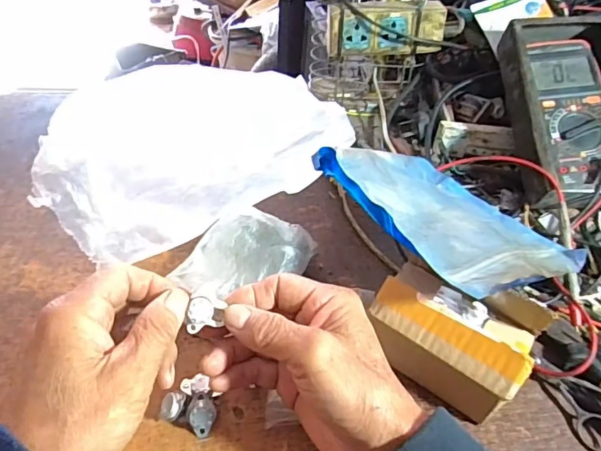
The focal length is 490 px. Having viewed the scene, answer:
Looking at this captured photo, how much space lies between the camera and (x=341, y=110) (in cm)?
47.1

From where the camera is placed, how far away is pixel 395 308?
35.9 cm

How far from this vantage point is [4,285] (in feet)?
1.355

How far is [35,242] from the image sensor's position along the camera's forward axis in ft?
1.472

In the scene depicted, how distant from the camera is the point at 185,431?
336mm

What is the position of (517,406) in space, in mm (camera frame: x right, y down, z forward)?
(163, 136, 373)

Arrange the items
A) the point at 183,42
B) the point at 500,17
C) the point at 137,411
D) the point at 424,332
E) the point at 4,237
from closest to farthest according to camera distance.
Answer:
1. the point at 137,411
2. the point at 424,332
3. the point at 4,237
4. the point at 500,17
5. the point at 183,42

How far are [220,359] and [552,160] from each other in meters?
0.391

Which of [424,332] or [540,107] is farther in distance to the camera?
[540,107]

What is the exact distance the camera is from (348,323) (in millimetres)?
295

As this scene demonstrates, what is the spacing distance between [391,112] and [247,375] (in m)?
0.420

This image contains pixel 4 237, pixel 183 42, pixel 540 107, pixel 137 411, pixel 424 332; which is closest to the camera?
pixel 137 411

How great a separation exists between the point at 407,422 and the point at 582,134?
39.3cm

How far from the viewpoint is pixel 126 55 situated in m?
2.378

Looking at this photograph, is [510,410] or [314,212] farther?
[314,212]

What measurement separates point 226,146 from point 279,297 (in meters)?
0.255

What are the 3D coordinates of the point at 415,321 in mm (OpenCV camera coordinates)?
(82, 69, 352)

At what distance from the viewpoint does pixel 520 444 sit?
1.153 ft

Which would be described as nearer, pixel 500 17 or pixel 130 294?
pixel 130 294

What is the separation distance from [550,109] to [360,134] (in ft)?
0.695

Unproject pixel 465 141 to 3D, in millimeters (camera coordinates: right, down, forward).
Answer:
(197, -101, 584)

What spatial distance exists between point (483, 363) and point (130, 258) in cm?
29.3

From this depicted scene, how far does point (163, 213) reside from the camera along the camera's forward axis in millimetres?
474
